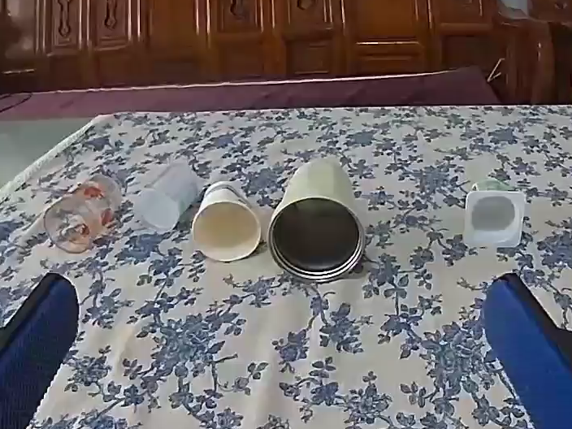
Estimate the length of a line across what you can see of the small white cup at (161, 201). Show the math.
Real span ≈ 9.2 cm
Endpoints: (145, 222), (189, 165)
Apparent span = √((189 - 145)² + (222 - 165)²) = 72 px
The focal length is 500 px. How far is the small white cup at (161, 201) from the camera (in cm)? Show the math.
Depth = focal length × real span / apparent span = 500 × 9.2 / 72 = 63.9 cm
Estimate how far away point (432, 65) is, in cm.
147.1
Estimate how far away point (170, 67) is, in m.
1.68
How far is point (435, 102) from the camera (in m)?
1.24
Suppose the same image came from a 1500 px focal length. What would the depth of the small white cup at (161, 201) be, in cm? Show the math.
Depth = focal length × real span / apparent span = 1500 × 9.2 / 72 = 191.7 cm
